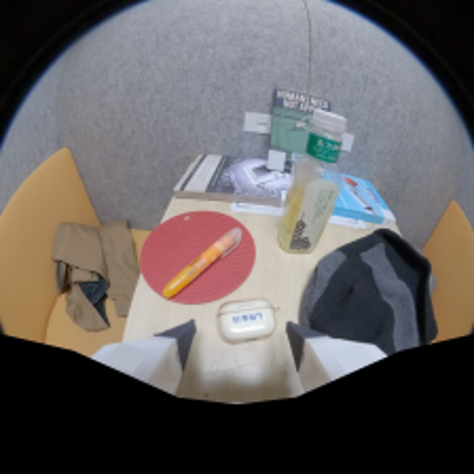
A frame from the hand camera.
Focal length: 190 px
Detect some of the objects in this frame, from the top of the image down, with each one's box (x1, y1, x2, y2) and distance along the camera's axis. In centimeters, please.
1. green book: [271, 89, 330, 159], 36.9 cm
2. plastic bottle: [277, 108, 347, 254], 20.4 cm
3. gray book: [174, 154, 292, 205], 38.5 cm
4. blue box: [332, 174, 389, 224], 36.6 cm
5. red round mat: [140, 212, 256, 305], 28.4 cm
6. orange marker: [163, 229, 241, 298], 25.7 cm
7. white earbud case: [218, 298, 275, 343], 17.6 cm

